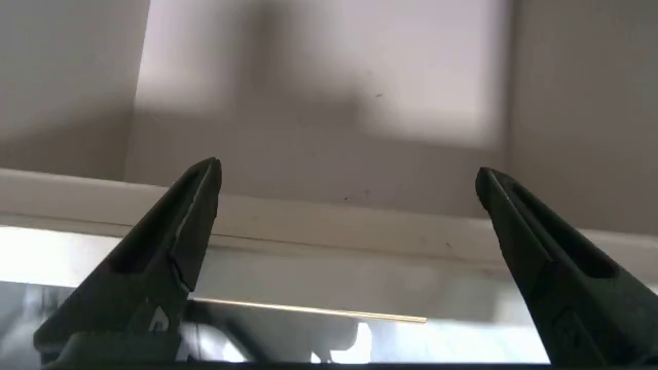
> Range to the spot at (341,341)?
0.263 m
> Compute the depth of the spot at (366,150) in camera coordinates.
0.283 m
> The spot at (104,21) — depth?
0.238 m
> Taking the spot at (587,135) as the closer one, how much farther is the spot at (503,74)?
0.074 m
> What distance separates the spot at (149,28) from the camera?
0.284 m
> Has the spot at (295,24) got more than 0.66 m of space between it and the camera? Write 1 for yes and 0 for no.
0
